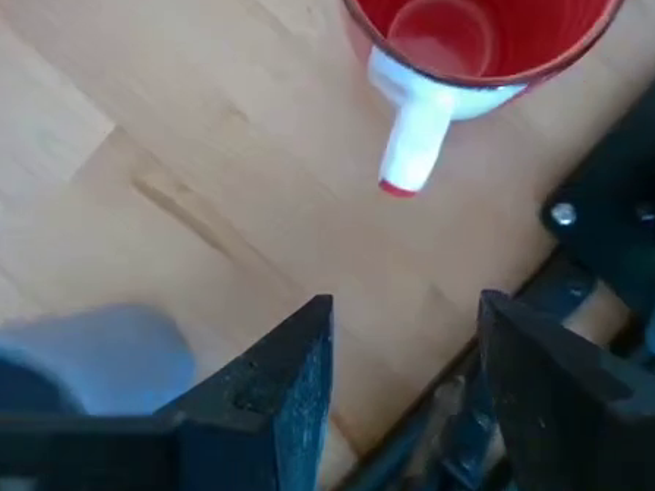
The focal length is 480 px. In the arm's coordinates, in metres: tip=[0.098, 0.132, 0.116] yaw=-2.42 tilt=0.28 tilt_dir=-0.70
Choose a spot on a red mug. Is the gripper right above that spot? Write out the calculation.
Red mug: at (466, 34)
Where the gripper would land: (395, 247)
Error right in the picture: about 0.034 m
Error up in the picture: about 0.103 m
Picture right, in the arm's axes = (cos(yaw), sin(yaw)) = (cos(-2.42), sin(-2.42)) = (-0.751, -0.661)
Picture up, in the arm's axes = (-sin(yaw), cos(yaw)) = (0.661, -0.751)
Move = error right * picture right + error up * picture up = 0.034 * (-0.751, -0.661) + 0.103 * (0.661, -0.751) = (0.043, -0.100) m
Goal = tip + move = (0.098, 0.132) + (0.043, -0.100) = (0.141, 0.032) m
Distance to move = sqrt(0.043^2 + (-0.100)^2) = 0.109 m
Lined up (within 0.02 m)? 0.109 >= 0.02, so no
